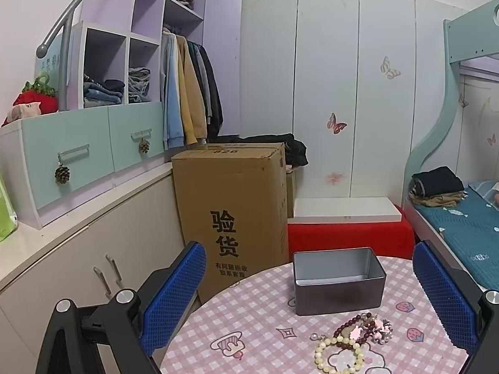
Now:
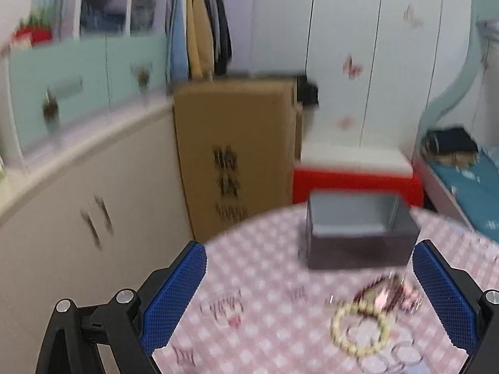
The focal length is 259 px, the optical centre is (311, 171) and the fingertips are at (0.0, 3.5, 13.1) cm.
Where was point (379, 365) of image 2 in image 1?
out of view
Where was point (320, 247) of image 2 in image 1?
[304, 294]
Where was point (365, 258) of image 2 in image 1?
[343, 303]
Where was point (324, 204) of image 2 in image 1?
[306, 261]
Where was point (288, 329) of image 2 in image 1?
[281, 359]
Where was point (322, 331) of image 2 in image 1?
[308, 359]
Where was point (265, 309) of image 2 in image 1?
[262, 345]
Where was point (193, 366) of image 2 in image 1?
out of view
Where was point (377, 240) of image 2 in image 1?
[354, 286]
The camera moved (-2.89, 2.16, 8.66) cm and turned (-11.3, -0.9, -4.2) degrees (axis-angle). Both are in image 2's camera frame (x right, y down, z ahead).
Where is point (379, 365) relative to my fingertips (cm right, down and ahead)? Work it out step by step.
In image 1: out of view, so can't triangulate
Depth by eye ≈ 20.7 cm
Right of the camera ≈ 7.0 cm
Down from the camera ≈ 20.4 cm
From the fingertips = (right, down, depth) - fingertips = (7.0, 20.4, 20.7) - (0.0, 3.5, 13.1) = (7.0, 16.9, 7.6) cm
Would closing now pinch that exact spot? no
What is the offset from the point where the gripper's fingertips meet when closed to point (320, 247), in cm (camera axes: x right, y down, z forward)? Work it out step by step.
In image 1: (304, 294)
Lens distortion: too large to triangulate
Depth by eye ≈ 31.3 cm
Right of the camera ≈ 1.1 cm
Down from the camera ≈ 9.5 cm
From the fingertips = (right, down, depth) - fingertips = (1.1, 9.5, 31.3) - (0.0, 3.5, 13.1) = (1.1, 6.0, 18.2) cm
Would closing now pinch that exact spot? no
